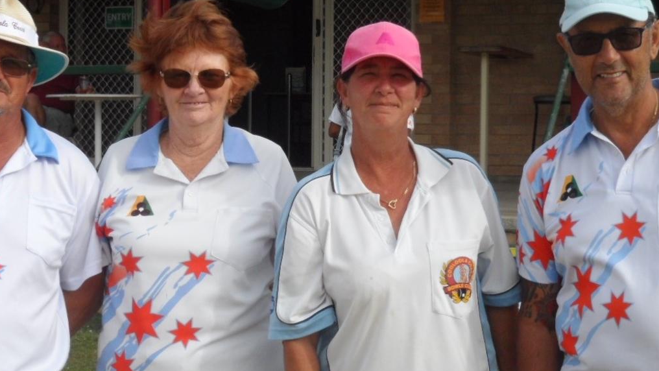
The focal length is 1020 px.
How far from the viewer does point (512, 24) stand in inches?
417

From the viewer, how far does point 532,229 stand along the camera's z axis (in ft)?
9.79

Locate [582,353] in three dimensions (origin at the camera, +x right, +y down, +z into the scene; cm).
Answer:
(69, 46, 278)

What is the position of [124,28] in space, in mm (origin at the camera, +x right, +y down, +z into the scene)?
(-2361, -1809, 11689)

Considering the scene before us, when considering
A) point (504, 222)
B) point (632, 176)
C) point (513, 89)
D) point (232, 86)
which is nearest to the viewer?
point (632, 176)

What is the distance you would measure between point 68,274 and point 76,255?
73 mm

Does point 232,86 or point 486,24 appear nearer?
point 232,86

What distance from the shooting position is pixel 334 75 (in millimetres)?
11173

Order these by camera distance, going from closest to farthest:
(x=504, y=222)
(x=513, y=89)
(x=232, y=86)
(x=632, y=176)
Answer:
(x=632, y=176)
(x=232, y=86)
(x=504, y=222)
(x=513, y=89)

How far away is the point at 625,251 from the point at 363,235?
71cm

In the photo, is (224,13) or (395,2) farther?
(395,2)

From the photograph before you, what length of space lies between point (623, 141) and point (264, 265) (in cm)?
118

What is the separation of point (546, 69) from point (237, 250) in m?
7.87

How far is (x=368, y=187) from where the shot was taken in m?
2.96

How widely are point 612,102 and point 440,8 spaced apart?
7.93 m

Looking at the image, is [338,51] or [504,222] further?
[338,51]

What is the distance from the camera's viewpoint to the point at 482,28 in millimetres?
10687

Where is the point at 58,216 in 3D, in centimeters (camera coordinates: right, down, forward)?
(-87, 10, 324)

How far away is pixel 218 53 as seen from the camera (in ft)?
10.9

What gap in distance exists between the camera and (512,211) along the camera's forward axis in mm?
7059

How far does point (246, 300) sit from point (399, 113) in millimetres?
777

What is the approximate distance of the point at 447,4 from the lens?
10.6 meters

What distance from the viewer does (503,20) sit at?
10629 millimetres
